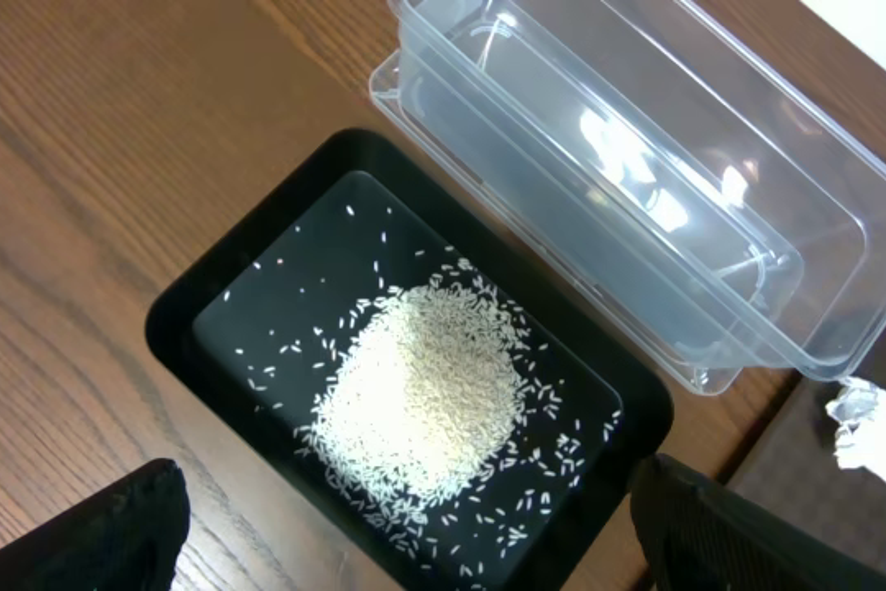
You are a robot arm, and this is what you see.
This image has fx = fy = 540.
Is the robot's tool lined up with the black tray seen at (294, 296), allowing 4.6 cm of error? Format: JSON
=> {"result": false}
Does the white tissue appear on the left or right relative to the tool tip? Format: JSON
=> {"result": "right"}
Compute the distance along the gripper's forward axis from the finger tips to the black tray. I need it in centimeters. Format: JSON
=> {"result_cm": 23.6}
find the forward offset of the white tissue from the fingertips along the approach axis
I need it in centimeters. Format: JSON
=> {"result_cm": 19.7}
